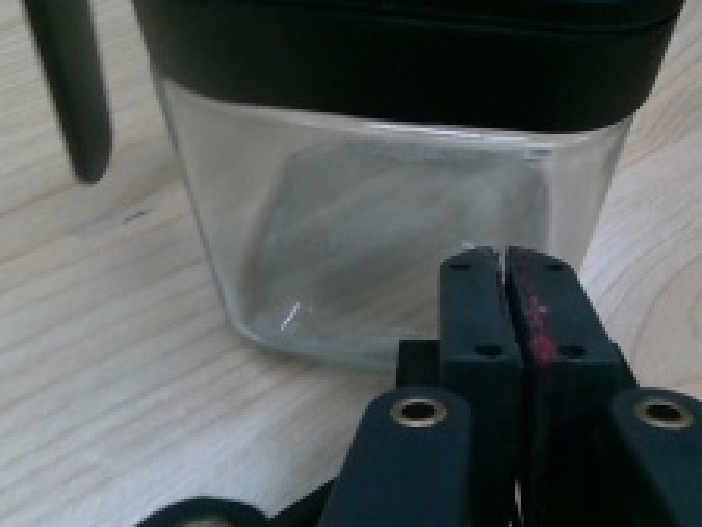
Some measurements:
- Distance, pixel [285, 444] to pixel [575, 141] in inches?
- 3.1 in.
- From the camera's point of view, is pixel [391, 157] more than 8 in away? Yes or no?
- No.
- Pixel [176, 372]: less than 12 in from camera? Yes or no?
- Yes.
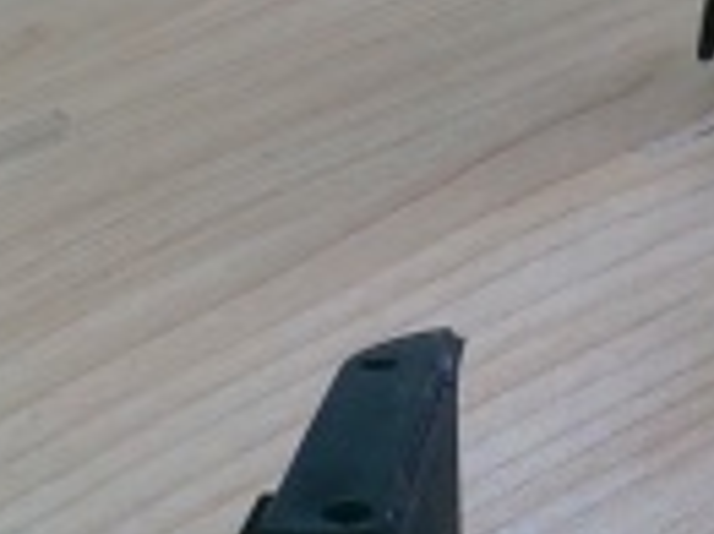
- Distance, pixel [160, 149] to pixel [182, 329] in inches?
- 2.0 in.
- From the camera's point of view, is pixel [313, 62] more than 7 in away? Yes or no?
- Yes.
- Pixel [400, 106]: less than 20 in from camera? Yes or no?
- Yes.
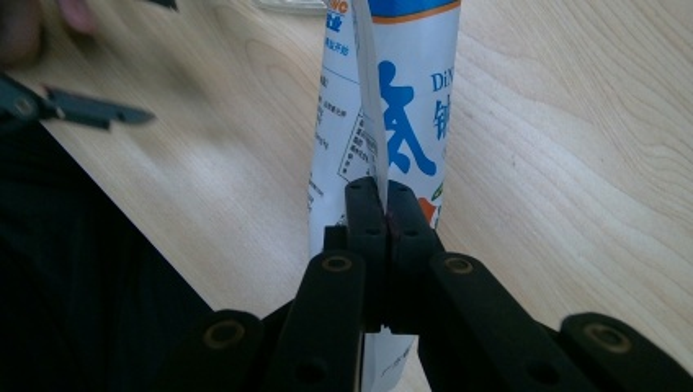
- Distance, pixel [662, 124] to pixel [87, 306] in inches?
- 17.0 in.
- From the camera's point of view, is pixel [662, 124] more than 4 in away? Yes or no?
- Yes.
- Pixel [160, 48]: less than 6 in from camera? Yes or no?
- No.
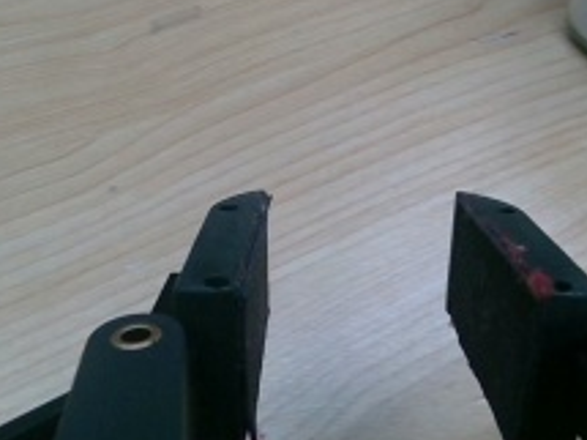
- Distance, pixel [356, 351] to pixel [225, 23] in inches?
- 5.9 in.
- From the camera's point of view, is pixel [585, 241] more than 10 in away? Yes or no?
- No.
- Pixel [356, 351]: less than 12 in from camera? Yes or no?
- Yes.
